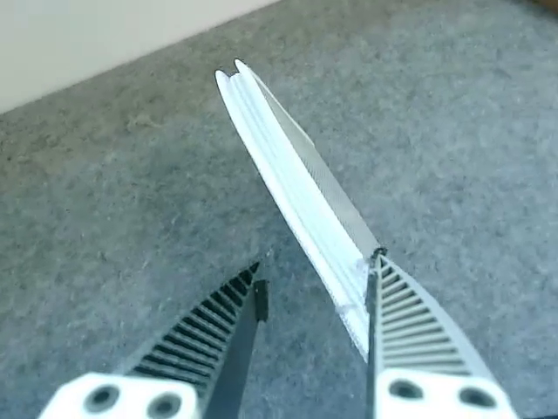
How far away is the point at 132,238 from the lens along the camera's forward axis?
0.993 feet

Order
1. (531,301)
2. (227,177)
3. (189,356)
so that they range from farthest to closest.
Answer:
(227,177) > (531,301) > (189,356)

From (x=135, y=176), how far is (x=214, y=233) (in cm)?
9.3

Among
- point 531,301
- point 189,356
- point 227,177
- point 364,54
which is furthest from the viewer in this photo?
point 364,54

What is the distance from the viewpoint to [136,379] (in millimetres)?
78

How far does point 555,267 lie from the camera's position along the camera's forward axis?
0.888 feet

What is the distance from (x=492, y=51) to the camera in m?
0.399

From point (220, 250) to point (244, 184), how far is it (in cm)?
6.2

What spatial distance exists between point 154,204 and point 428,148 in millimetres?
233

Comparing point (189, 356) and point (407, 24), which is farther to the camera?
point (407, 24)

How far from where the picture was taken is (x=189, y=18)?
1.422 ft

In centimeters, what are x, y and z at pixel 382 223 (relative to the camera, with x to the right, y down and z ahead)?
(7.8, 1.1, 29.8)

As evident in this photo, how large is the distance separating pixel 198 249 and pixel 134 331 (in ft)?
0.229

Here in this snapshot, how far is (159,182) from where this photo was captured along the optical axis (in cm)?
33.1

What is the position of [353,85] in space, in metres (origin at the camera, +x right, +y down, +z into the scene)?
(0.072, -0.119, 0.384)

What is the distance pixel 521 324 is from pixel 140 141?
32.8 centimetres

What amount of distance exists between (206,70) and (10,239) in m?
0.238

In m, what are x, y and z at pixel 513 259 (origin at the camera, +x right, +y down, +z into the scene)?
(0.164, 0.036, 0.276)

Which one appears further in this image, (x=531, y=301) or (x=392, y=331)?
(x=531, y=301)

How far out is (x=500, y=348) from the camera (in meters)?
0.245

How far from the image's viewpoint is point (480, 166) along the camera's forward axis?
0.321 meters

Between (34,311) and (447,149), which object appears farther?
(447,149)

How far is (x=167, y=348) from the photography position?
0.295ft
